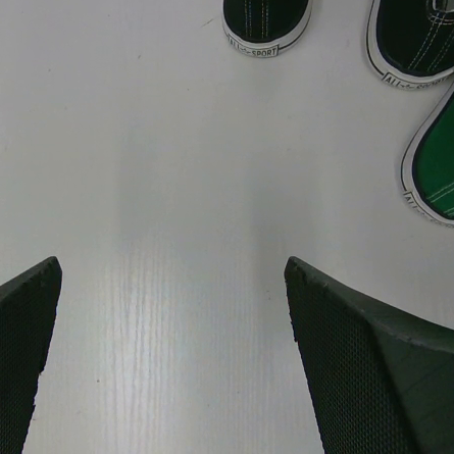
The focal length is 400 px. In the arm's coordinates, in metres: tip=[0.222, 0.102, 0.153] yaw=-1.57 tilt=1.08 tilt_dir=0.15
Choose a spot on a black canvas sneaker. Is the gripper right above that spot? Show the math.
Black canvas sneaker: pixel (266, 2)
Where the gripper would land: (226, 277)
Gap right in the image: about 0.040 m
Gap up in the image: about 0.168 m
Image right, in the arm's axes = (cos(yaw), sin(yaw)) = (cos(-1.57), sin(-1.57)) = (0.001, -1.000)
Image up, in the arm's axes = (-sin(yaw), cos(yaw)) = (1.000, 0.001)
Move = gap right * image right + gap up * image up = 0.040 * (0.001, -1.000) + 0.168 * (1.000, 0.001) = (0.168, -0.040) m
New position = tip + move = (0.222, 0.102) + (0.168, -0.040) = (0.390, 0.062) m
Distance to move = sqrt(0.168^2 + (-0.040)^2) = 0.173 m
Lined up (within 0.02 m)? 0.173 >= 0.02, so no
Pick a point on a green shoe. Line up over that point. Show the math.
Green shoe: pixel (453, 178)
Where the gripper would land: (226, 277)
Gap right in the image: about 0.130 m
Gap up in the image: about 0.048 m
Image right, in the arm's axes = (cos(yaw), sin(yaw)) = (cos(-1.57), sin(-1.57)) = (0.001, -1.000)
Image up, in the arm's axes = (-sin(yaw), cos(yaw)) = (1.000, 0.001)
Move = gap right * image right + gap up * image up = 0.130 * (0.001, -1.000) + 0.048 * (1.000, 0.001) = (0.048, -0.130) m
New position = tip + move = (0.222, 0.102) + (0.048, -0.130) = (0.270, -0.028) m
Distance to move = sqrt(0.048^2 + (-0.130)^2) = 0.139 m
Already lined up (within 0.02 m)? 0.139 >= 0.02, so no
